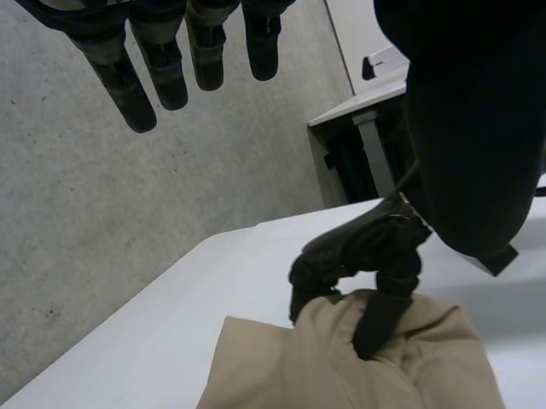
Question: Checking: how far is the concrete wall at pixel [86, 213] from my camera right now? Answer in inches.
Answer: 27.0 inches

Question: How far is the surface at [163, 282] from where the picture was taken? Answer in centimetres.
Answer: 75.0 centimetres

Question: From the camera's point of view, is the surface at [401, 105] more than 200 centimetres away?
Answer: no

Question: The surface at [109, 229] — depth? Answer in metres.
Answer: 0.721 metres

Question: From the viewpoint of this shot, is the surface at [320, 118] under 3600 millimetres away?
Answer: yes

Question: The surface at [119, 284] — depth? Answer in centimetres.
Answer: 71.7 centimetres

